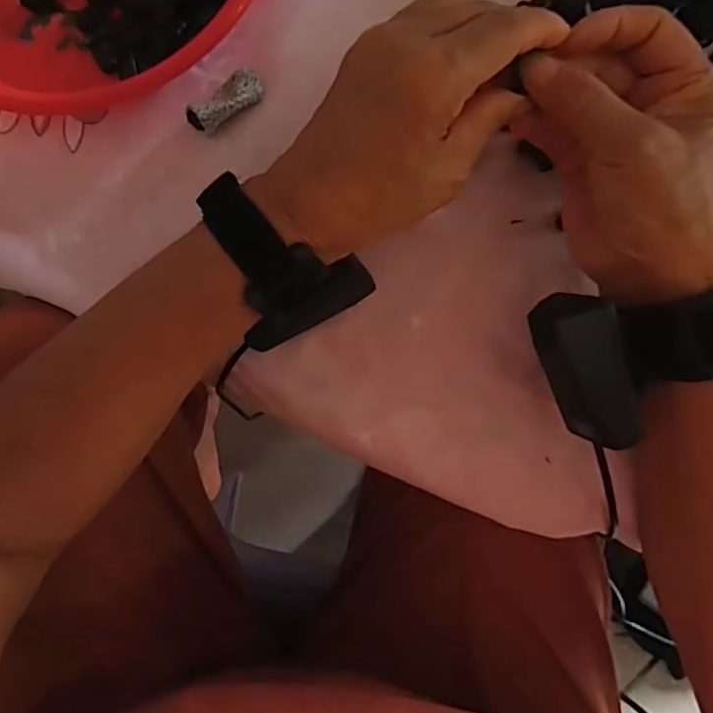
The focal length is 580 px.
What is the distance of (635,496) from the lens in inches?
12.78

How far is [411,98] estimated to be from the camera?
0.21m

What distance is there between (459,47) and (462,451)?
0.21 meters

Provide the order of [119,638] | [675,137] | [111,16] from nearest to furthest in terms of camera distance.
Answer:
1. [675,137]
2. [111,16]
3. [119,638]

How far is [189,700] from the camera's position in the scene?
0.28 m

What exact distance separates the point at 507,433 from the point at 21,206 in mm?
312

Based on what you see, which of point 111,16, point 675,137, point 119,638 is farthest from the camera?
point 119,638

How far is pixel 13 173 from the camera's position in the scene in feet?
1.06

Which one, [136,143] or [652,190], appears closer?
[652,190]

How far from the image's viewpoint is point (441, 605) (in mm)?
380

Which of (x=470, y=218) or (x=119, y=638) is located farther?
(x=119, y=638)

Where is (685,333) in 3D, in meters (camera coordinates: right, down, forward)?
(0.136, -0.013, 0.267)

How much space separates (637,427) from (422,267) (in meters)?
0.13

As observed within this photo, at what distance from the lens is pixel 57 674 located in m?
0.35

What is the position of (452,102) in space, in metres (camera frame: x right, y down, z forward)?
(0.035, -0.098, 0.217)

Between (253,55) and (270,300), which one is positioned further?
(253,55)

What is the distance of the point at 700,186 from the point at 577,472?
0.15 metres

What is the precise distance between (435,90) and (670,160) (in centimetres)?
10.4

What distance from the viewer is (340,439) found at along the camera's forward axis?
1.101 feet

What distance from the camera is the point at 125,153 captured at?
12.95 inches

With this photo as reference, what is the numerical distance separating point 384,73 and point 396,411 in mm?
183

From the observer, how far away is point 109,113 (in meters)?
0.33

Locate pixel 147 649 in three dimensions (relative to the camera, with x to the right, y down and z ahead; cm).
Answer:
(-13.7, 18.3, 38.8)
